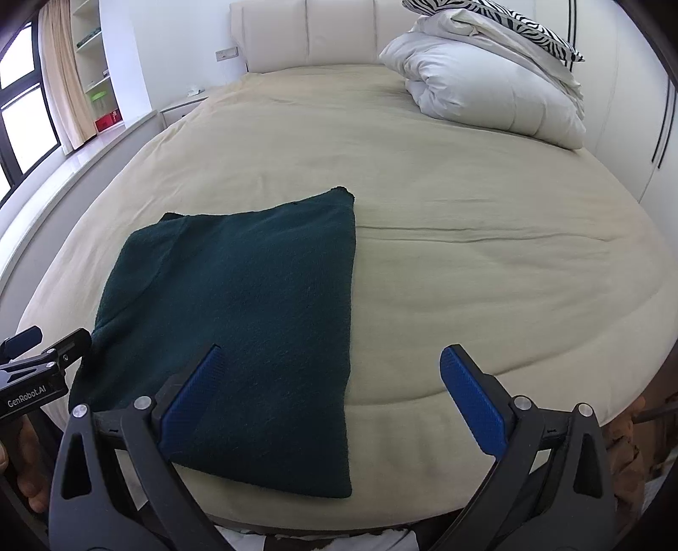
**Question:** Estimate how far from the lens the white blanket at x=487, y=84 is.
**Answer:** The depth is 0.425 m.

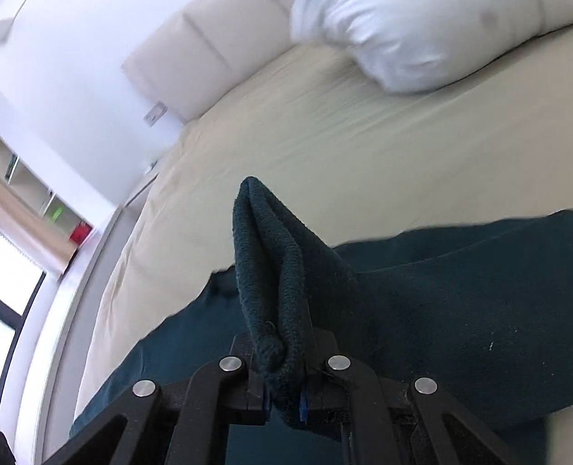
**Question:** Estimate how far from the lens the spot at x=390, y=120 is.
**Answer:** The depth is 0.420 m.

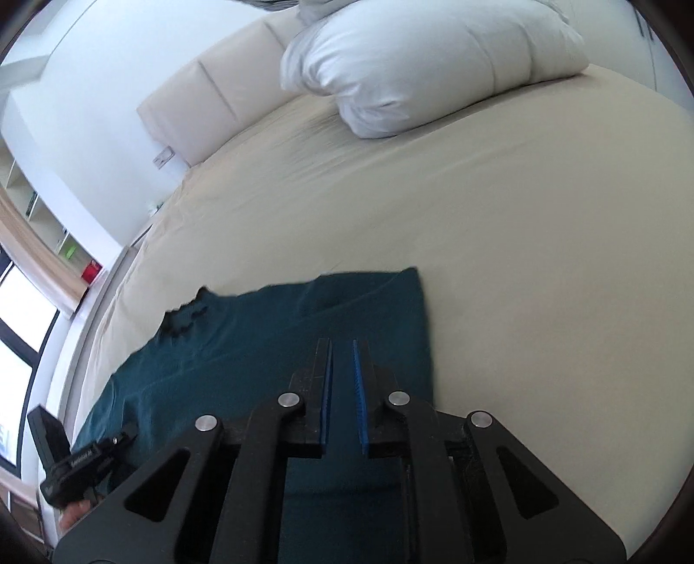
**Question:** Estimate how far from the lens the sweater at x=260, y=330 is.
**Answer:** The depth is 0.243 m.

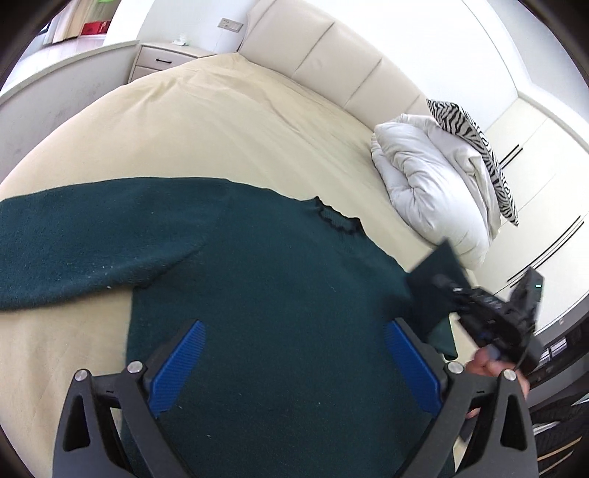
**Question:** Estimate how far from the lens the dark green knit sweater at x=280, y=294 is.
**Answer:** The depth is 0.223 m.

